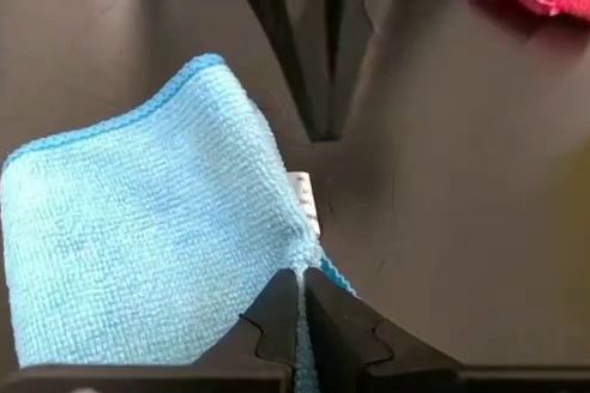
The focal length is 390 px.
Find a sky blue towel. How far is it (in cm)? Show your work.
Position in the image: (155, 227)
Edge pixels: (9, 302), (283, 166)
Apparent size = sqrt((283 - 9)^2 + (302 - 166)^2) = 306 px
Actual size ≈ 9.5 cm
Depth = focal length * actual size / apparent size = 390 * 9.5 / 306 = 12.1 cm
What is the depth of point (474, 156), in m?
0.186
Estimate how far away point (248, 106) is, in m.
0.137
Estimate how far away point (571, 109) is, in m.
0.214
